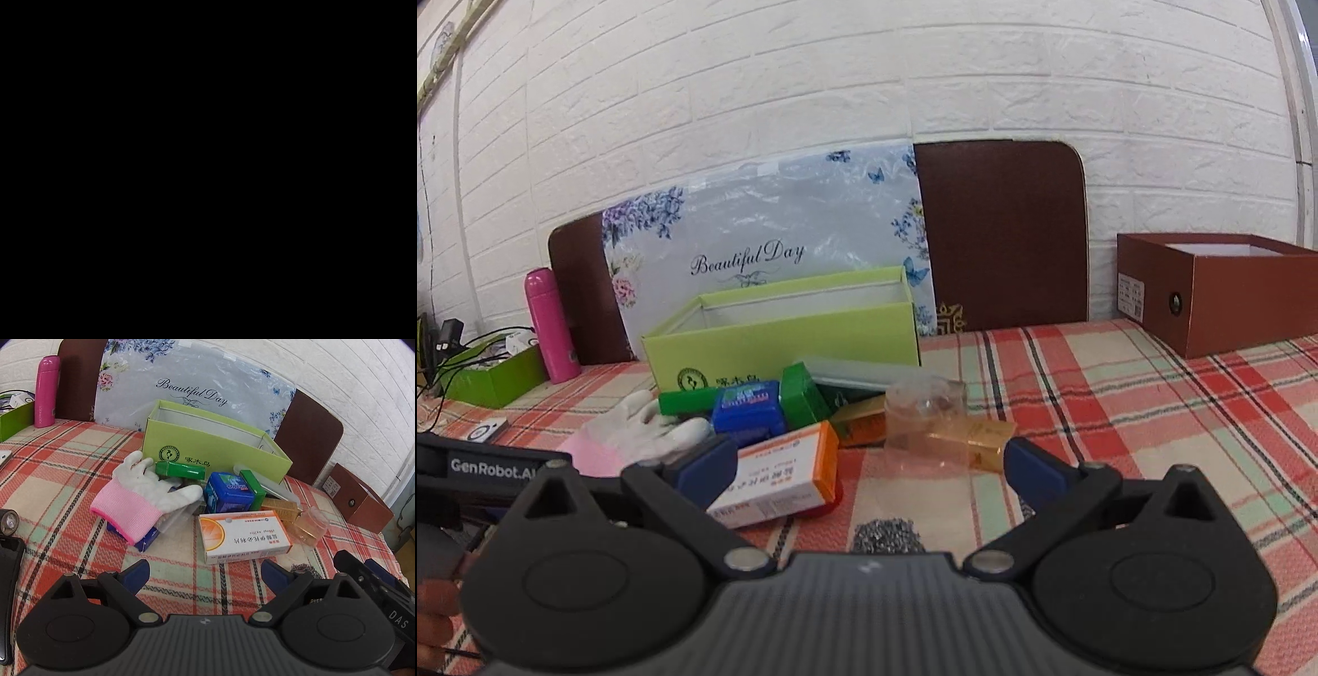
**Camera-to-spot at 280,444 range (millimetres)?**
480

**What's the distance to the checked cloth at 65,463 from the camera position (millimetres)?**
258

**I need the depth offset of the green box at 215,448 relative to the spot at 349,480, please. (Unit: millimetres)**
-150

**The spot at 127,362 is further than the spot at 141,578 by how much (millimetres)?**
199

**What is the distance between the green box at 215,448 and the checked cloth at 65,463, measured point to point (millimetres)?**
263

